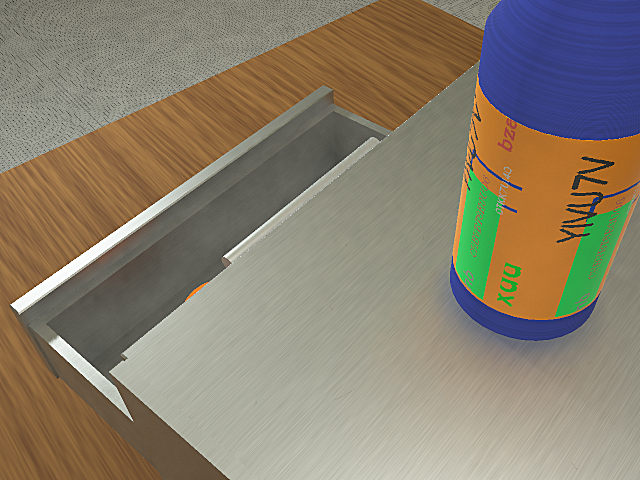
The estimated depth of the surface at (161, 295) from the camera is 540 millimetres.
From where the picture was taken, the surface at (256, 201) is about 580 millimetres away.
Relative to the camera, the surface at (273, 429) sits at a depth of 272 millimetres.
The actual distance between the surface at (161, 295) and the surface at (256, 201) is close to 112 millimetres.
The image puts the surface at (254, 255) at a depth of 337 millimetres.
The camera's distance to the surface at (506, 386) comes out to 280 millimetres.
